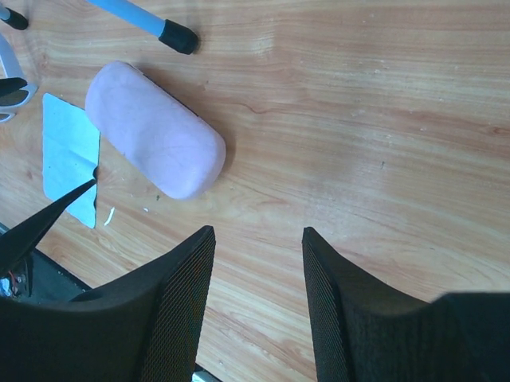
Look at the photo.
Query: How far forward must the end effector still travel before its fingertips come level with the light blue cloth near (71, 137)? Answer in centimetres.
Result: Roughly 23.0 centimetres.
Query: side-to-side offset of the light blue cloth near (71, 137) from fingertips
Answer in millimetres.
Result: Should be 235 millimetres to the left.
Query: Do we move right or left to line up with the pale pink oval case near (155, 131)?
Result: Left, judging by the image.
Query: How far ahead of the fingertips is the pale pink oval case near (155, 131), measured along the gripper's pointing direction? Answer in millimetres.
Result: 126 millimetres or so.
